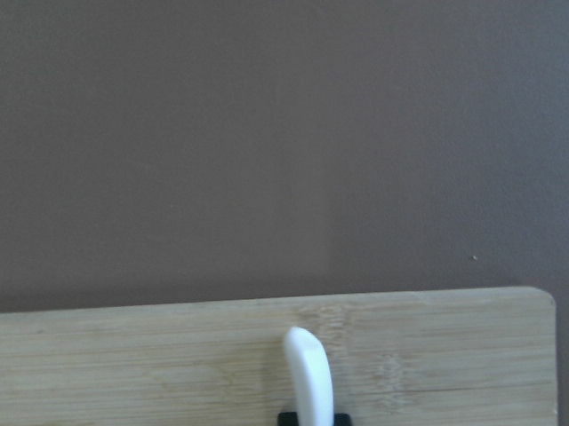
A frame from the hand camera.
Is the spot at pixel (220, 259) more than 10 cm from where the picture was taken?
Yep.
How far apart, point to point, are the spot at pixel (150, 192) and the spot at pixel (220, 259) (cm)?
3.9 cm
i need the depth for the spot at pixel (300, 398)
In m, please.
I'd say 0.143 m.
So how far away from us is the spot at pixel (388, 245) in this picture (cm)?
16.7 cm or so.
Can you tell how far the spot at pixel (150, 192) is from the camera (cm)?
The camera is 16.5 cm from the spot at pixel (150, 192).
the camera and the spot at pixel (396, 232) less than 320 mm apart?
Yep.
